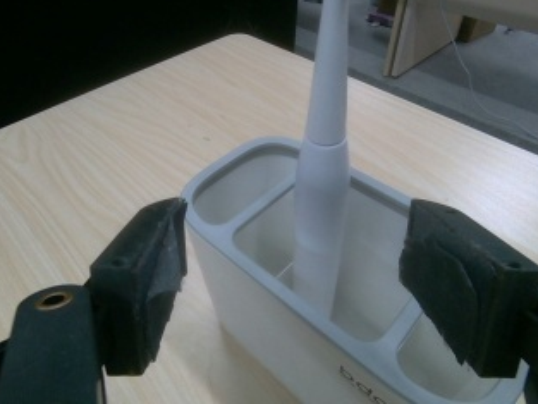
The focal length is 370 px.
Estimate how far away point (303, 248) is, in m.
0.18
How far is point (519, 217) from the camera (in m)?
0.31
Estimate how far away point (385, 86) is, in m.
1.81
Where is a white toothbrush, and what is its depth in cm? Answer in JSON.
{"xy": [322, 164], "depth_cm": 14.4}
